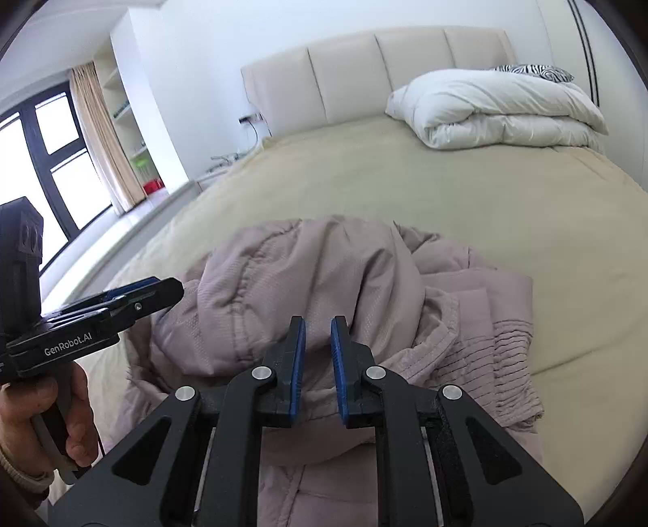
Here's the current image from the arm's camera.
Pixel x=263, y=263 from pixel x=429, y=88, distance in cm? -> About 88.5 cm
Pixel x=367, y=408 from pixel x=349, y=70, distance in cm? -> About 185.4 cm
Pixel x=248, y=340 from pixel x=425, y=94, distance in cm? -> About 89.8 cm
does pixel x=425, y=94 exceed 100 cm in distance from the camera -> No
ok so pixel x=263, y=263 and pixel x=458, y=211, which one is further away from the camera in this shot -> Pixel x=458, y=211
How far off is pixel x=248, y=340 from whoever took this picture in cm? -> About 11.4 cm
